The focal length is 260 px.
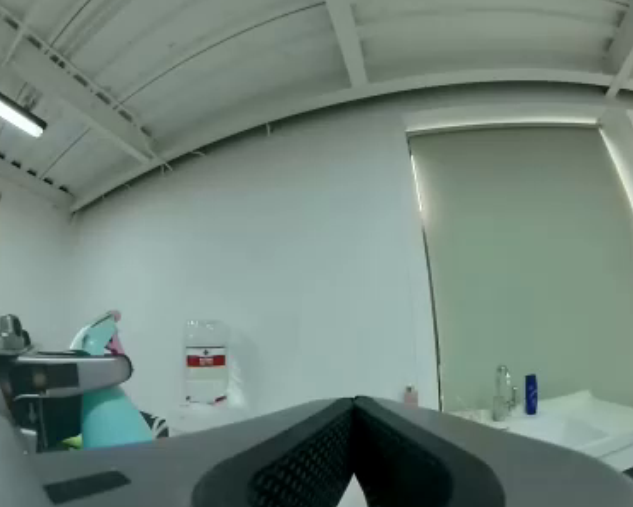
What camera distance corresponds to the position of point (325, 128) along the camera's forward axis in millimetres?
1760

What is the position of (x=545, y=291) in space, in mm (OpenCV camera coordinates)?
(1245, 191, 1075)

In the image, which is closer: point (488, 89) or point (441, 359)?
point (441, 359)

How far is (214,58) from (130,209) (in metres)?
1.732

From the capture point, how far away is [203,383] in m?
1.253

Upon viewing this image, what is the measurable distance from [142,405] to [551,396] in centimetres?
268.7

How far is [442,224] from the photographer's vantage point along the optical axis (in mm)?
1407

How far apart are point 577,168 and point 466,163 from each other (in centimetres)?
81.4

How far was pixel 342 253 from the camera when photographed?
4.583 ft

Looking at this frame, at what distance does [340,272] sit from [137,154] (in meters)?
2.177

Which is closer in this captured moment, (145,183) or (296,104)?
(296,104)

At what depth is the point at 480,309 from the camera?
1182mm

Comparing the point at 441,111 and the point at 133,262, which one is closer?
the point at 441,111

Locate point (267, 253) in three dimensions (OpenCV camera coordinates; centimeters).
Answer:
(-30.2, -0.1, 157.9)

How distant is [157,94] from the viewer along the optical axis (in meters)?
1.742

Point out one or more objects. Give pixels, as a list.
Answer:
- bottle (115,422)

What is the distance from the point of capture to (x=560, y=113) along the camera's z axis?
1228mm

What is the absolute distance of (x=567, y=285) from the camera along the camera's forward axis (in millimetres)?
1030
